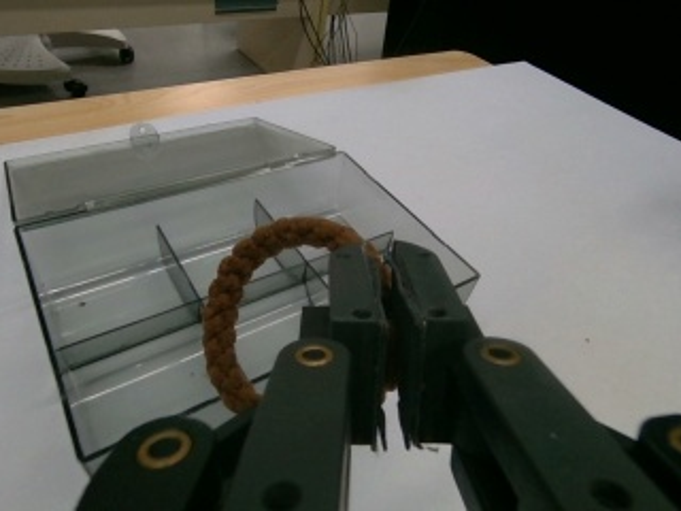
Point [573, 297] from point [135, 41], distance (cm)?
Close to 219.5 cm.
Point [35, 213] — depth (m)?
It's roughly 0.215 m from the lens.
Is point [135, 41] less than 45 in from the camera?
No.
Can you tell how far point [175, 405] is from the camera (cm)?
Depth: 19.9 cm.
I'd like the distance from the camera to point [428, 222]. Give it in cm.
The depth is 32.8 cm.
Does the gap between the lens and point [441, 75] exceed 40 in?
No.
